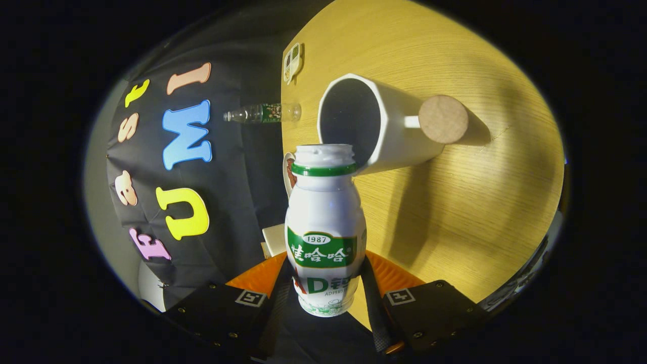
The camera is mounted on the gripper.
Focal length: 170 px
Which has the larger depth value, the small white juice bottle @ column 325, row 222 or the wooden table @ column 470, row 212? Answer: That's the wooden table.
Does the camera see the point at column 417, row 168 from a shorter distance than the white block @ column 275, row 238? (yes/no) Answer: Yes
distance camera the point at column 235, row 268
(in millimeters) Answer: 726 millimeters from the camera.
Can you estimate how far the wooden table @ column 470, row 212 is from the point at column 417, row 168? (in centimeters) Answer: Around 7.6 centimeters, point to point.
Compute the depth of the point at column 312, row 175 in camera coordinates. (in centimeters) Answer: Roughly 8.5 centimeters from the viewpoint.
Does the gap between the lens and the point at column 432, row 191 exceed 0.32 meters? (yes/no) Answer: No
